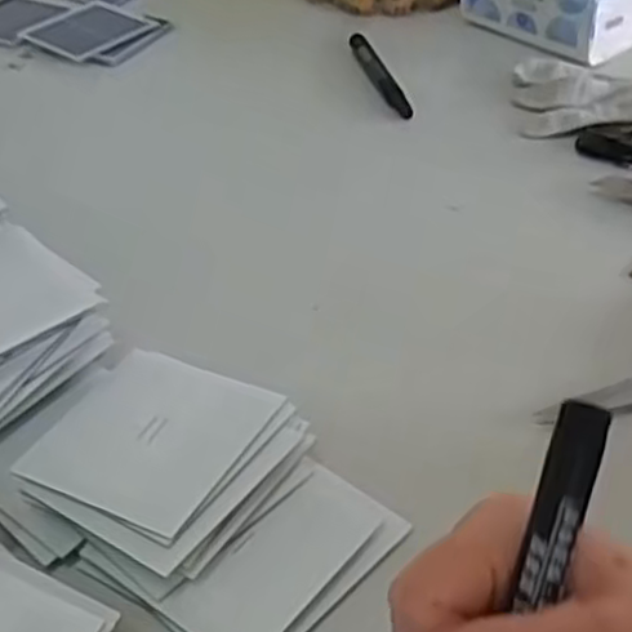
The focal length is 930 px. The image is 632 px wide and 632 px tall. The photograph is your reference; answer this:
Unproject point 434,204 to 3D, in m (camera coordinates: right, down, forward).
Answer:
(0.076, -0.071, 0.602)

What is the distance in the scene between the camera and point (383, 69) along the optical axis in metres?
0.72

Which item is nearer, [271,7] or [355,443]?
[355,443]

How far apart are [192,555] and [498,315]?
0.768 ft

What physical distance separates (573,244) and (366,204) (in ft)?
0.43

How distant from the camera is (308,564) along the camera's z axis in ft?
1.26

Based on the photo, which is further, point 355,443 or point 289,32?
point 289,32

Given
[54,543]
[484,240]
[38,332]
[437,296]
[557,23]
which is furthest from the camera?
[557,23]

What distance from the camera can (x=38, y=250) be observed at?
1.629 feet

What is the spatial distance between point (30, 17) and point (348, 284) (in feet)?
1.63

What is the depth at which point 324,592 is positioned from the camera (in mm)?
376

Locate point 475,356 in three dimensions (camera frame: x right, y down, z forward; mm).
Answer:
(85, 22, 491)

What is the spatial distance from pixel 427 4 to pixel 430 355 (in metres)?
0.44

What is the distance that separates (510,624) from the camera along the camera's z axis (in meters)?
0.24

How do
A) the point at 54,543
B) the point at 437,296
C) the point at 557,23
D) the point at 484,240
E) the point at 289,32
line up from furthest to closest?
the point at 289,32 → the point at 557,23 → the point at 484,240 → the point at 437,296 → the point at 54,543

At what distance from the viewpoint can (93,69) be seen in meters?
0.78

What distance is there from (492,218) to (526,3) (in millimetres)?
238

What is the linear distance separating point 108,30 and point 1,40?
91 millimetres

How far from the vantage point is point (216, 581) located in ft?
1.23

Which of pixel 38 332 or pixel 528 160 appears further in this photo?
pixel 528 160

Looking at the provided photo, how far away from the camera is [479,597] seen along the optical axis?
0.25m

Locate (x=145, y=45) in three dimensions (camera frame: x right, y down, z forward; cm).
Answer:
(-14.3, -22.6, 79.6)

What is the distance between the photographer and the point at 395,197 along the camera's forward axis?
602 mm
